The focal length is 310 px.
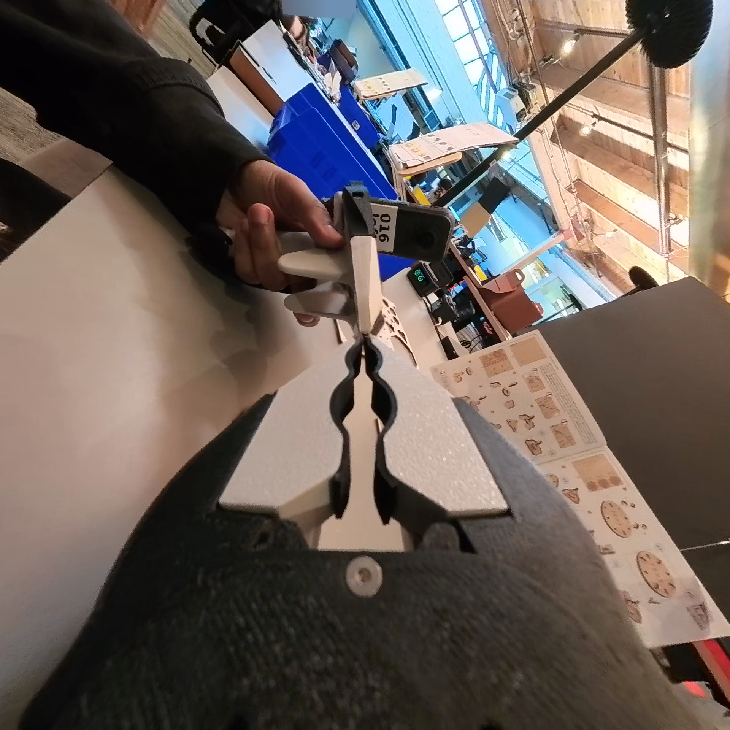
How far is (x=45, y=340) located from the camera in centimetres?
13.1

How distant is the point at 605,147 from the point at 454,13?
3.169m

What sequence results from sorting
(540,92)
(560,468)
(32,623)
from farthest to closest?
(540,92), (560,468), (32,623)

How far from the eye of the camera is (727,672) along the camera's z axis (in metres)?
0.988

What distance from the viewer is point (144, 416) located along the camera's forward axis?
5.72 inches

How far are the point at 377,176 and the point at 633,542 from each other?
693mm

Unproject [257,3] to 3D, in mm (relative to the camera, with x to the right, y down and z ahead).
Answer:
(-524, -1763, 1494)

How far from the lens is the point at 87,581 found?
0.105 meters

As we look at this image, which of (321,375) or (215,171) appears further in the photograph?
(215,171)

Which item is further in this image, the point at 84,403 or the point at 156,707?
the point at 84,403

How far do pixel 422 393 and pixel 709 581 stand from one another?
43.9 centimetres

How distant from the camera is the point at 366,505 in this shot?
0.230 m

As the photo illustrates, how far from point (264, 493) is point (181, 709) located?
1.28 inches

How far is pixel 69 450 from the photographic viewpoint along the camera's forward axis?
0.388 feet

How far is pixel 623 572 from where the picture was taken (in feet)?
1.045

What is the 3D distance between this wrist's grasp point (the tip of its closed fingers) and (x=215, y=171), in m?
0.182

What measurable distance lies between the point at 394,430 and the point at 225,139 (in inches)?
10.03

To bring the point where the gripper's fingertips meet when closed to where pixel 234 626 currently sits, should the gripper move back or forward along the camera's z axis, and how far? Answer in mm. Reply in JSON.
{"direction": "back", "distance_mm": 108}

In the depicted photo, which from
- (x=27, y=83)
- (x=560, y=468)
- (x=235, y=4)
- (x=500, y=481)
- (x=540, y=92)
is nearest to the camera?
(x=500, y=481)

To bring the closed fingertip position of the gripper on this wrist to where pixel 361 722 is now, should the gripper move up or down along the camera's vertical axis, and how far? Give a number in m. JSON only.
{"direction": "down", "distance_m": 0.058}

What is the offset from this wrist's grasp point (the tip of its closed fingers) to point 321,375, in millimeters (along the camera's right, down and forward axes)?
(-15, 18, -49)

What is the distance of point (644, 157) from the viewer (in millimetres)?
4251

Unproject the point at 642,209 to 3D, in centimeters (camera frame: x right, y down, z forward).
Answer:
(412.5, -231.0, 455.5)

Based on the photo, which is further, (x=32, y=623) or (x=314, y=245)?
(x=314, y=245)

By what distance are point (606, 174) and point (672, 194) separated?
3.799 ft

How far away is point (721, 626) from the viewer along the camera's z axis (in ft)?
0.907

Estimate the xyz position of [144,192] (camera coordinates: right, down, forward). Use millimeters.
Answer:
(-162, -127, 225)
